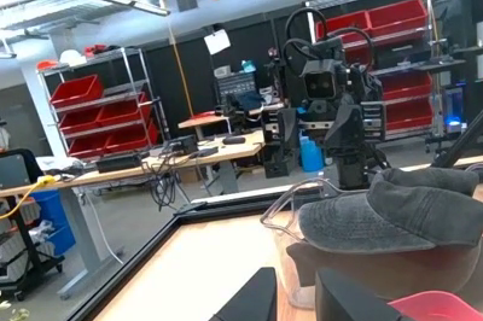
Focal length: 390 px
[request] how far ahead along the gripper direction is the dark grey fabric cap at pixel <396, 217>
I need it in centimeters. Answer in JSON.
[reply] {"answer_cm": 25.2}
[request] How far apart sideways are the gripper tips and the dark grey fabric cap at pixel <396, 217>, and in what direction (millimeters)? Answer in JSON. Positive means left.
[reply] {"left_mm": -116}
